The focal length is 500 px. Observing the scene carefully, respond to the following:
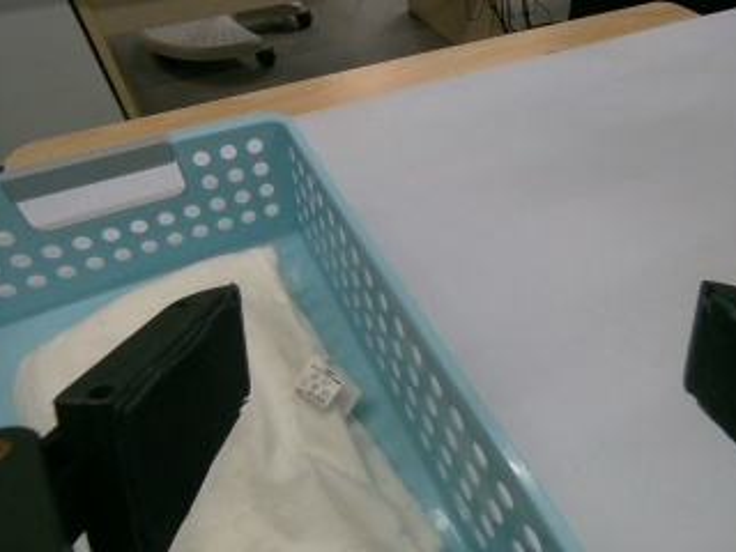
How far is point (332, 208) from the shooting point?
24.5 centimetres

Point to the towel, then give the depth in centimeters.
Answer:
(270,458), 21.3 centimeters

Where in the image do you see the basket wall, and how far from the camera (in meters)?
(385,300), 0.213 meters

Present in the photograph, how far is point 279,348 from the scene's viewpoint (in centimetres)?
24.5

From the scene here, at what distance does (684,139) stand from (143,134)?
47.3 cm

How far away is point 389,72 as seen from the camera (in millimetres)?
528

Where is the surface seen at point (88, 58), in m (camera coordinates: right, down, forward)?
(-0.658, -0.515, 1.237)

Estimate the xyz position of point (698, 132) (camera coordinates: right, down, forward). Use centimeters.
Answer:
(28.4, -12.4, 40.4)

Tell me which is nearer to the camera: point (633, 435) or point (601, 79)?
point (633, 435)

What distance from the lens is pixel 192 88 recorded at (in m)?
1.68

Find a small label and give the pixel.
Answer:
(323,382)

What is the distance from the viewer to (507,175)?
375 millimetres

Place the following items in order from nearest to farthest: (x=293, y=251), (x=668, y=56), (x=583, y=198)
(x=293, y=251) → (x=583, y=198) → (x=668, y=56)

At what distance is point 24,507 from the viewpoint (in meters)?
0.05

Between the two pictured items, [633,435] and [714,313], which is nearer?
[714,313]

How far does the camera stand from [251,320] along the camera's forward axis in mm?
253

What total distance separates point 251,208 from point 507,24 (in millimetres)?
1678

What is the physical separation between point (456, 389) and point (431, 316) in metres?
0.12

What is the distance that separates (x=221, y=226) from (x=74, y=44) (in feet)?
3.85

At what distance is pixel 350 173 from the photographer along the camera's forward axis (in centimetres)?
38.4
